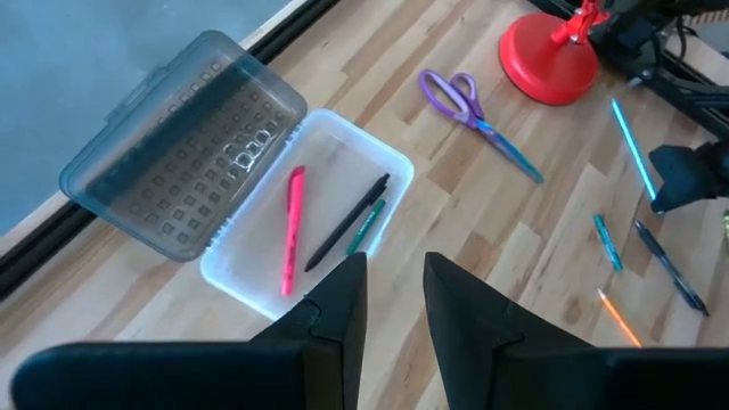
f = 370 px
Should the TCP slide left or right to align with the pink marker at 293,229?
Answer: In this image, the pink marker at 293,229 sits on the gripper's left.
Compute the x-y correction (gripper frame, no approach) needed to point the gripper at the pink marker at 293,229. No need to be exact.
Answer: The in-plane displacement from the gripper axis to the pink marker at 293,229 amounts to 9 cm to the left and 10 cm down.
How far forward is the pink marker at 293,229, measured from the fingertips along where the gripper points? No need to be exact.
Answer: Measured along the approach axis, the fingertips are short of the pink marker at 293,229 by 26 cm.
